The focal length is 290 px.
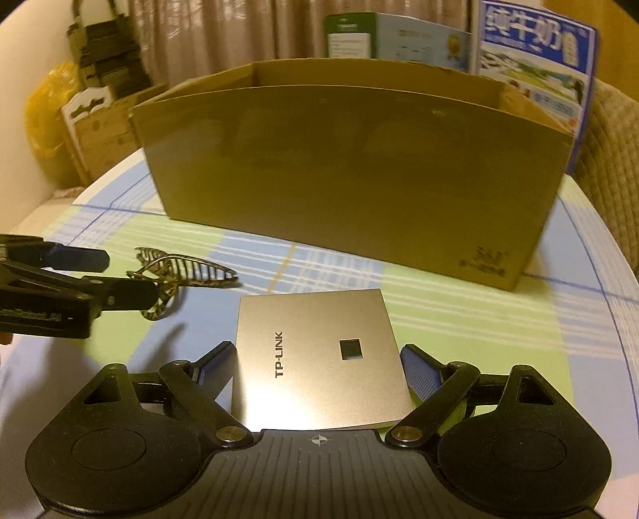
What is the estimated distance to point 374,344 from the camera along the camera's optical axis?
5.55 inches

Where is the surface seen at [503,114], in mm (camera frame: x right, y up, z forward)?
(95, 84, 116)

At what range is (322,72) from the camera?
309mm

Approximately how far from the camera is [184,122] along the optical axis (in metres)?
0.191

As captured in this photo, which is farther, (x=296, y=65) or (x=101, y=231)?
(x=296, y=65)

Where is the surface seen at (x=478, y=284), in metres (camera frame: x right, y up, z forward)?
(0.120, -0.006, 0.203)

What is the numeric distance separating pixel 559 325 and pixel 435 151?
15.9 centimetres

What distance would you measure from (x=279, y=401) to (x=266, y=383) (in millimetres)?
11

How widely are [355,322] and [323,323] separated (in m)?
0.016

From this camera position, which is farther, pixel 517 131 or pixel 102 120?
pixel 102 120

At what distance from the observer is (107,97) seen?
3.356ft

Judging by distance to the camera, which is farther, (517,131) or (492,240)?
(492,240)

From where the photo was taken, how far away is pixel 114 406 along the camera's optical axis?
57 millimetres

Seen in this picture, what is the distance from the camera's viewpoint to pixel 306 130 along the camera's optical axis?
16.7 centimetres

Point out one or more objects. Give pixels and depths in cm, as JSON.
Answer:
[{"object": "flat silver TP-LINK box", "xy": [319, 359], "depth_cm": 13.5}, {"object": "clip", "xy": [187, 272], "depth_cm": 21.9}]

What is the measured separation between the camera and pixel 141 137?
216 mm

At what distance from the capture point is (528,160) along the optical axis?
127 millimetres

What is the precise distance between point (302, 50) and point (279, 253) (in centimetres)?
134.7
